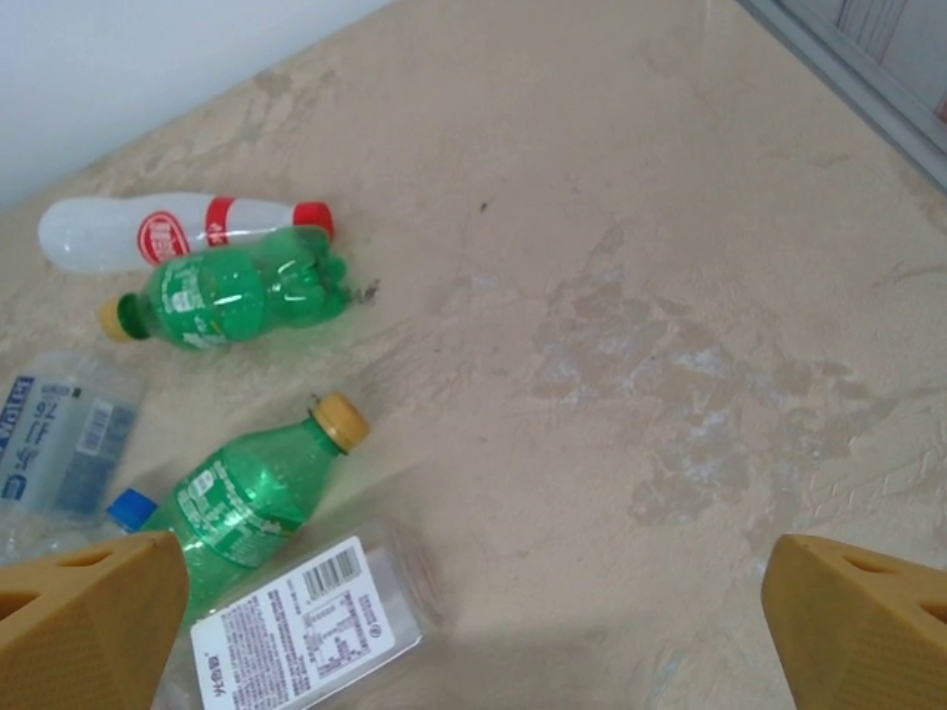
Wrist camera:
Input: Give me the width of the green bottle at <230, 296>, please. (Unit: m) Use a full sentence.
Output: Measured across, the green bottle at <230, 296> comes to 0.056 m.
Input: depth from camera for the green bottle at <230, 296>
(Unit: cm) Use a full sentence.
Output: Relative to the camera, the green bottle at <230, 296> sits at a depth of 33.8 cm.
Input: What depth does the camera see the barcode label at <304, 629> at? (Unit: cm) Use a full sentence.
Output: The depth of the barcode label at <304, 629> is 26.1 cm.
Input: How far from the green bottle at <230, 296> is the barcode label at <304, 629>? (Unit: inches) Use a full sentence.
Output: The estimated distance from the green bottle at <230, 296> to the barcode label at <304, 629> is 7.3 in.
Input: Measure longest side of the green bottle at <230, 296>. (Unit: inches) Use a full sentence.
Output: The object referred to as the green bottle at <230, 296> is roughly 6.3 in long.
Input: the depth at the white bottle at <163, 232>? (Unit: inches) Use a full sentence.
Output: The estimated depth of the white bottle at <163, 232> from the camera is 15.2 in.
